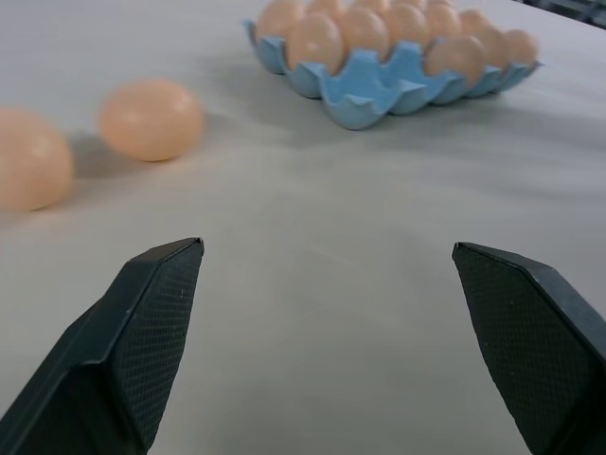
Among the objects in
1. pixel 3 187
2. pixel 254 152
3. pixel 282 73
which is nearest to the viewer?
pixel 3 187

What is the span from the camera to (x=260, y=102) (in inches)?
9.99

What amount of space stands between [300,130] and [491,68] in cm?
16.9

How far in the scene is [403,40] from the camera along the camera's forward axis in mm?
267

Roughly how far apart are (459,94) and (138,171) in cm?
23.4

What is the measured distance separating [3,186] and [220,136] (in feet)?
0.351

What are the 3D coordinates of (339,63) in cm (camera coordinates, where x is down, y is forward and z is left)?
(-11.2, 25.0, -2.5)

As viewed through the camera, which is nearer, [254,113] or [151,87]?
[151,87]

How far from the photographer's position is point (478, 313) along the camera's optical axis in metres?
0.089

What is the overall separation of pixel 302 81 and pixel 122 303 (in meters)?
0.225

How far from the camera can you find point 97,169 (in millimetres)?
177

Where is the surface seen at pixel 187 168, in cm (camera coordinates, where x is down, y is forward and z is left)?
(-3.0, 18.6, 5.7)

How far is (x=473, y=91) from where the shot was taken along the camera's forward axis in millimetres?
299

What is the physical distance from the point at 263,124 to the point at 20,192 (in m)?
0.133

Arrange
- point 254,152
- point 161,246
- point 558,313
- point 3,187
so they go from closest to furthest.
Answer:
point 558,313, point 161,246, point 3,187, point 254,152

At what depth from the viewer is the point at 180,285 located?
0.274 ft

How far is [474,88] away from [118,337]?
1.045ft

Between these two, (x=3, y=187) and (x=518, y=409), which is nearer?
(x=518, y=409)

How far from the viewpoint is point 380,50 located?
25.1 cm

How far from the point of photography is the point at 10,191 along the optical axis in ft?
0.462

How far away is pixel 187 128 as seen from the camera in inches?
6.88

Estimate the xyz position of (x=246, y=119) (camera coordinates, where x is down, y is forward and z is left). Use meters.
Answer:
(-0.069, 0.234, 0.035)
